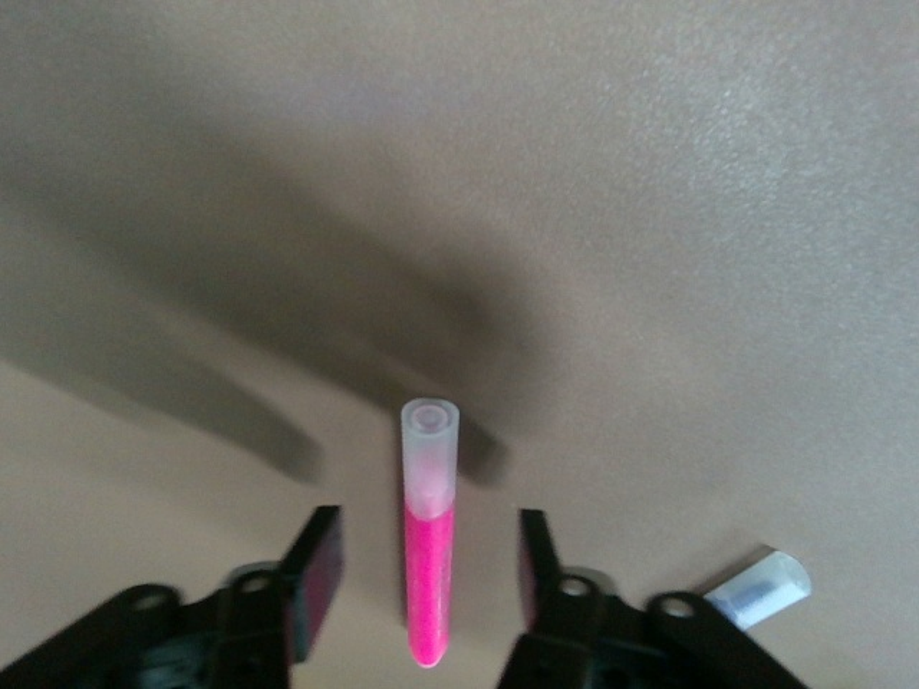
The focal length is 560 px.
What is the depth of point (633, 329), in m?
0.13
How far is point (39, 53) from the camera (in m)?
0.10
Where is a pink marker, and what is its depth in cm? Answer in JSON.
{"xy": [428, 419], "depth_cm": 14.8}
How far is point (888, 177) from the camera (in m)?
0.11
